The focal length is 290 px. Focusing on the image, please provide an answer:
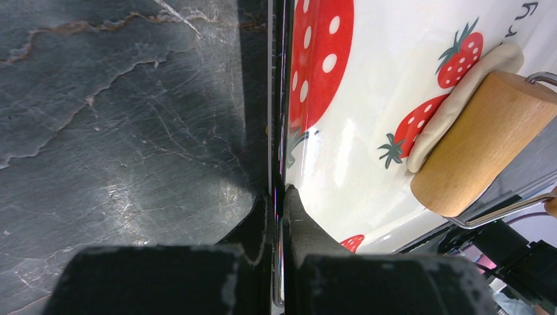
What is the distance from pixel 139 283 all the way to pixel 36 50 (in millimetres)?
74

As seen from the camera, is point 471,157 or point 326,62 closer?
point 326,62

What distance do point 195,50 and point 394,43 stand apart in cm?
8.8

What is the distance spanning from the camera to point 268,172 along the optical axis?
145 mm

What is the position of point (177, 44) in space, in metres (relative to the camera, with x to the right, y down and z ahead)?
(-0.032, -0.035, 0.086)

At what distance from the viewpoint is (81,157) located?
0.094 m

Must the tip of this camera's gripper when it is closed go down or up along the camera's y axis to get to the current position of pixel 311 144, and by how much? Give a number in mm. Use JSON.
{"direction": "up", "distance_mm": 25}

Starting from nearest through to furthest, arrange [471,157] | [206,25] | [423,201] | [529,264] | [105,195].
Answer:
[206,25], [105,195], [471,157], [423,201], [529,264]

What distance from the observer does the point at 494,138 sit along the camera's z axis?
16.5cm

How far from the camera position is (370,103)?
146 millimetres

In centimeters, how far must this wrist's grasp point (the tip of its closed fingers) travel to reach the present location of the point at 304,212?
4.3

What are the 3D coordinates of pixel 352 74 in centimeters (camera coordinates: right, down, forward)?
(3.1, -3.8, 12.7)

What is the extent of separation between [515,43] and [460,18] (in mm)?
66

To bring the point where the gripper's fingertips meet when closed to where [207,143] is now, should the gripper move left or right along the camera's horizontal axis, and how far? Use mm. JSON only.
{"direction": "left", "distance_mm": 28}

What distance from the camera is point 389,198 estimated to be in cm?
23.6

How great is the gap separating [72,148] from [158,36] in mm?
46

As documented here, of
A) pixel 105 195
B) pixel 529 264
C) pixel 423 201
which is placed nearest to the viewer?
pixel 105 195

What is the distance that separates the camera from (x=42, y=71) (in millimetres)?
75

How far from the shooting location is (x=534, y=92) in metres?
0.152

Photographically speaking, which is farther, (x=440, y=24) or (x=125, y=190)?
(x=440, y=24)

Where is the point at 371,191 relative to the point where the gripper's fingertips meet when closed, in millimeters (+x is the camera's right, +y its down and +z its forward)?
(67, 6, 61)

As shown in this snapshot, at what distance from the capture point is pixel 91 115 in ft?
0.286

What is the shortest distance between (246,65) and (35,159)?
0.074 m

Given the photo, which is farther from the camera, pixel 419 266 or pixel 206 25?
pixel 206 25

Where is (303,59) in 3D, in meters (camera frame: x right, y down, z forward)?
(0.008, -0.038, 0.109)

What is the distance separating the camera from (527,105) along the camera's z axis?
0.151 meters

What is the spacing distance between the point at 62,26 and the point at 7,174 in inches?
1.99
